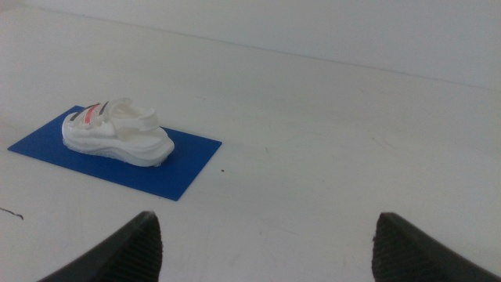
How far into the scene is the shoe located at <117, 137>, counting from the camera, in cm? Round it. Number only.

34

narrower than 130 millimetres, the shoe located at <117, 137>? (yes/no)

yes

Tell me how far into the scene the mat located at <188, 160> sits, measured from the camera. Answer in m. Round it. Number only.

0.36

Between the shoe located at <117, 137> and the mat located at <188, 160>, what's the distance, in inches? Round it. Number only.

3

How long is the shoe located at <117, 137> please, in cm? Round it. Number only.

12

